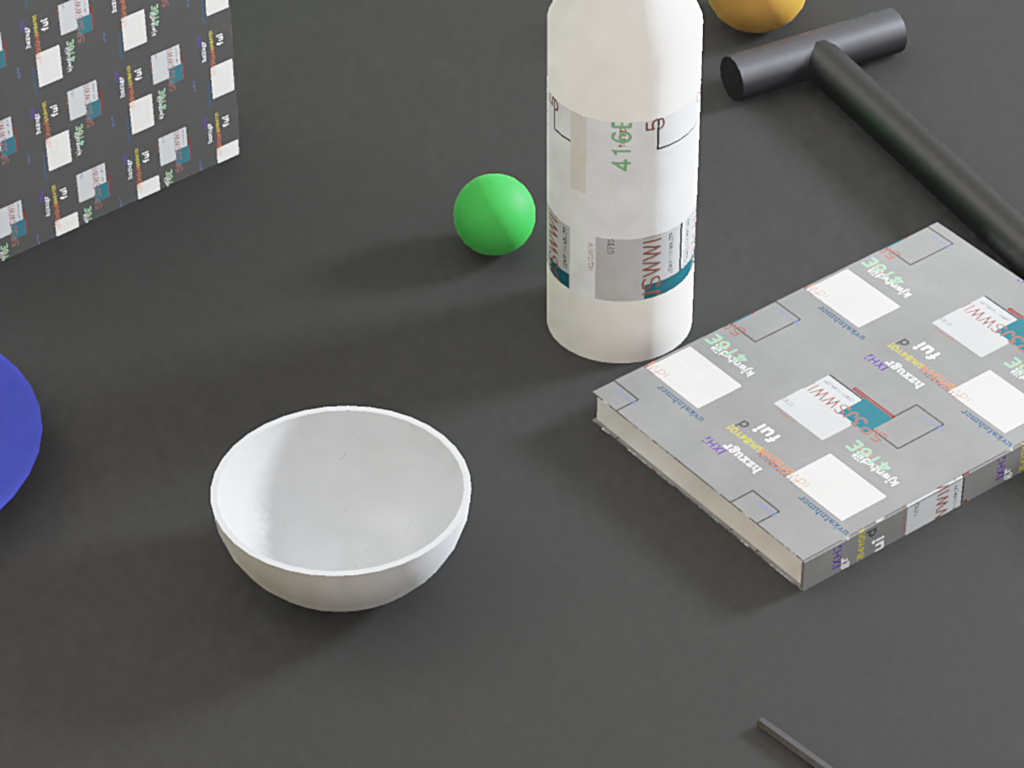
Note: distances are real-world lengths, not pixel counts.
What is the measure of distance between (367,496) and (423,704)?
0.137 metres

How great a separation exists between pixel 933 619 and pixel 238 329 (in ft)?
1.341

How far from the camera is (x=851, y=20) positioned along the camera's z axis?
189.9 centimetres

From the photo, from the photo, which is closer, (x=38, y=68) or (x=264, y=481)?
(x=264, y=481)

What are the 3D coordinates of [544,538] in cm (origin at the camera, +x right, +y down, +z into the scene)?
(1.6, 7.5, 158.8)

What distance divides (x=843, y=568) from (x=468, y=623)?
0.600 ft

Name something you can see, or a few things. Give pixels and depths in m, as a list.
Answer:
- book (841,406): 1.635 m
- bowl (341,506): 1.596 m

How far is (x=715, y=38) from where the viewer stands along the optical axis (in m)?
1.933

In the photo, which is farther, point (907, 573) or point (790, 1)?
point (790, 1)

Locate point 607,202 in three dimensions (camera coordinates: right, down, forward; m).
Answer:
(0.047, -0.090, 1.631)

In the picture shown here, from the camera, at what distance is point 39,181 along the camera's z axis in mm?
1753

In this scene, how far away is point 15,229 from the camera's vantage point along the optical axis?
1.759 meters

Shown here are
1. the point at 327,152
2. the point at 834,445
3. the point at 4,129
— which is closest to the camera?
the point at 834,445

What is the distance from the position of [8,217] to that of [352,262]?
185 mm

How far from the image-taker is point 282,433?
158.3cm

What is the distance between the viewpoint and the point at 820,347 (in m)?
1.672

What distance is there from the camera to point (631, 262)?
5.424 ft

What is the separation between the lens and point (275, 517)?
5.194 ft
